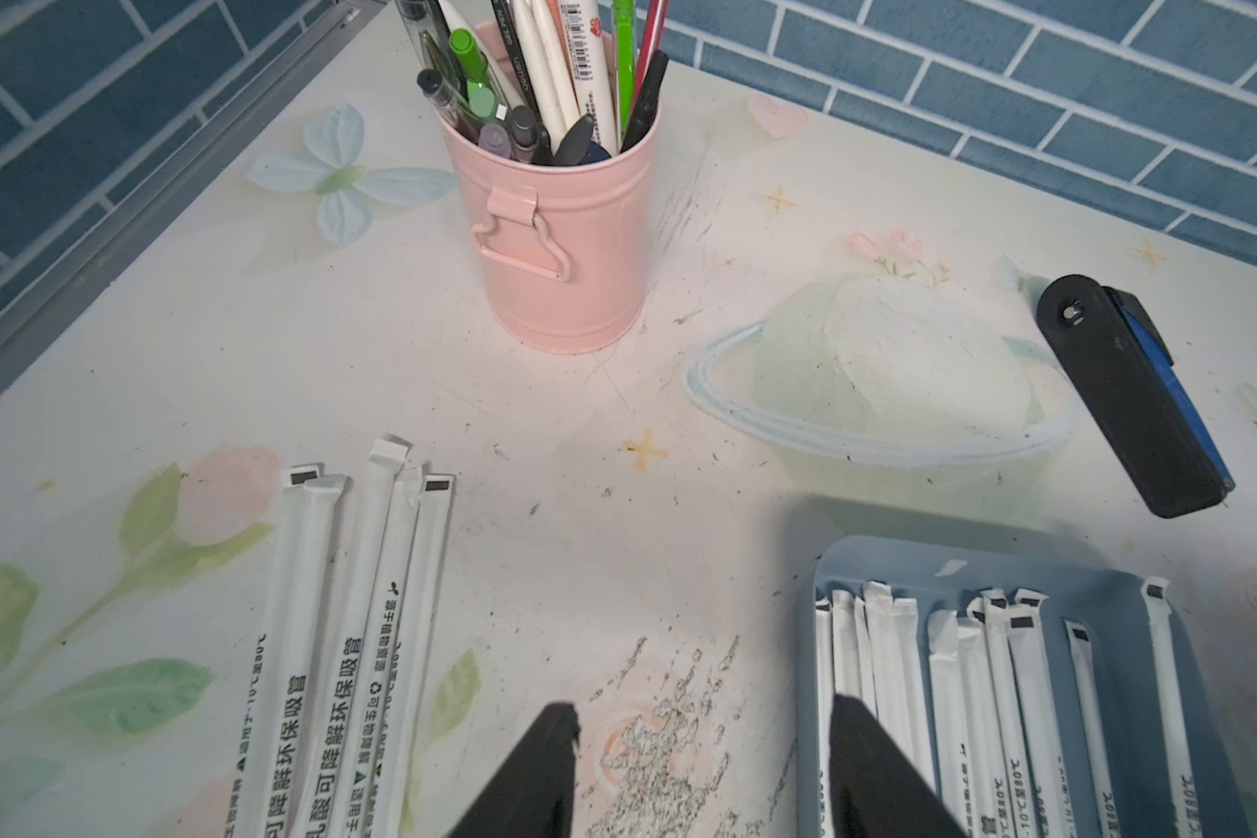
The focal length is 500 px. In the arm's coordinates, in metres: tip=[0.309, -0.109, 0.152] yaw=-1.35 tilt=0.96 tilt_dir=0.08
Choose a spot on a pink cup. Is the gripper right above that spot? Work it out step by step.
Pink cup: at (560, 223)
Spot straight below the gripper: (632, 701)
Gap right in the picture: about -0.049 m
Gap up in the picture: about 0.166 m
Picture right, in the arm's axes = (cos(yaw), sin(yaw)) = (cos(-1.35), sin(-1.35)) = (0.219, -0.976)
Picture up, in the arm's axes = (-sin(yaw), cos(yaw)) = (0.976, 0.219)
Move = gap right * picture right + gap up * picture up = -0.049 * (0.219, -0.976) + 0.166 * (0.976, 0.219) = (0.151, 0.084) m
Goal = tip + move = (0.309, -0.109) + (0.151, 0.084) = (0.460, -0.025) m
Length of the move = sqrt(0.151^2 + 0.084^2) = 0.173 m
Lined up (within 0.02 m)? 0.173 >= 0.02, so no
